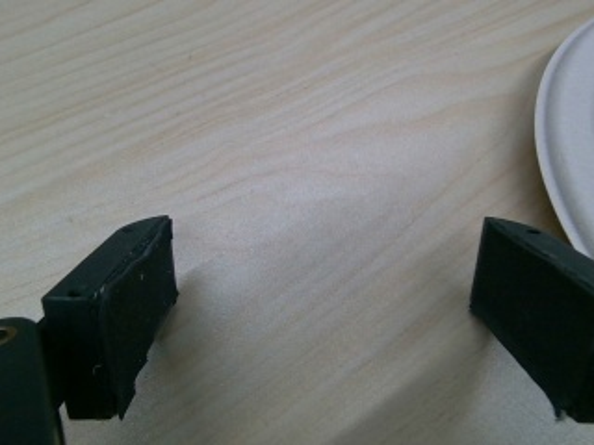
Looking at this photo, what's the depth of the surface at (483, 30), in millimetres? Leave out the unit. 160
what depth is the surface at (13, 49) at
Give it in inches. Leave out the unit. 5.9
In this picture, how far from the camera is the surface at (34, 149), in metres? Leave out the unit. 0.126
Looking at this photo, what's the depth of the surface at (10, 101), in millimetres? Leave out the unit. 136
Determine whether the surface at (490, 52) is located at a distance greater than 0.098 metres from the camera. Yes
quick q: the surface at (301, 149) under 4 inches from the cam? No
